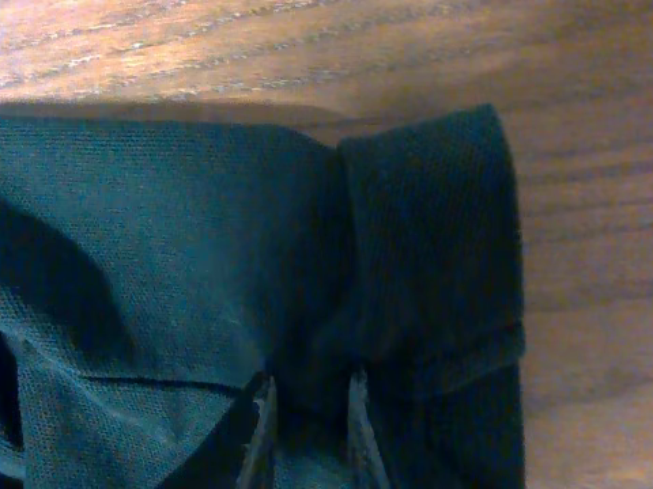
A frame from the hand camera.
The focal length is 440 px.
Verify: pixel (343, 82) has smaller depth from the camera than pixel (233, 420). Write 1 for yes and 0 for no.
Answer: 0
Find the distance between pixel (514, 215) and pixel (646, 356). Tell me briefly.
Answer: roughly 1.5 inches
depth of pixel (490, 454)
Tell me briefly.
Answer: It's about 3.7 inches away.
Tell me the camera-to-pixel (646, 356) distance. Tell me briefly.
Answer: I'd estimate 3.5 inches.
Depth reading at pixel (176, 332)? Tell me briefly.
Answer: I'd estimate 4.0 inches.
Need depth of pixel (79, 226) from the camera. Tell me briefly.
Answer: It's 4.0 inches away.
